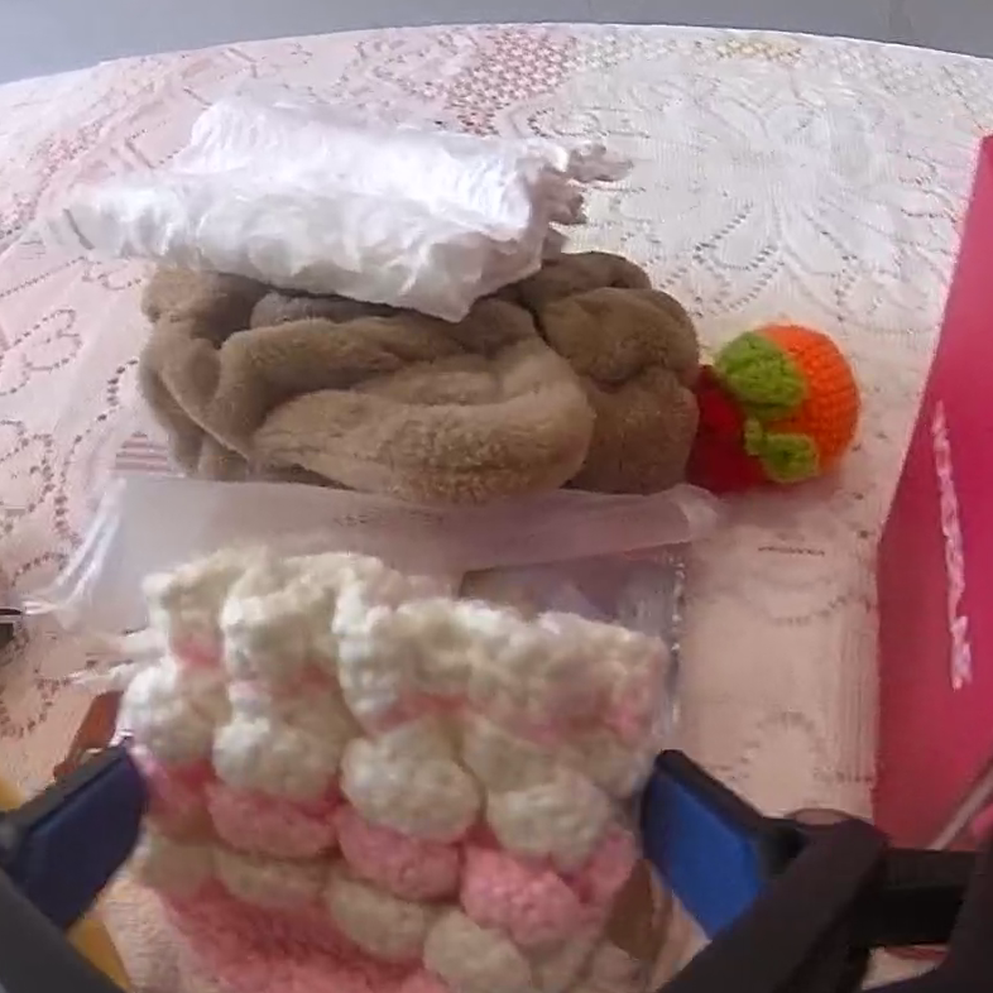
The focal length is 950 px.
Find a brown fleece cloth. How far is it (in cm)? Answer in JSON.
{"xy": [567, 373], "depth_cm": 19.2}
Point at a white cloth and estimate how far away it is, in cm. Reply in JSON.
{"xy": [300, 196], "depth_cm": 20.7}
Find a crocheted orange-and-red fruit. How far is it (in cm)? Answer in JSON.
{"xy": [777, 396], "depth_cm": 21.6}
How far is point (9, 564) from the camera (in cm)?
27.1
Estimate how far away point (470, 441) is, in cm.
17.1
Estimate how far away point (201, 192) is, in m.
0.212
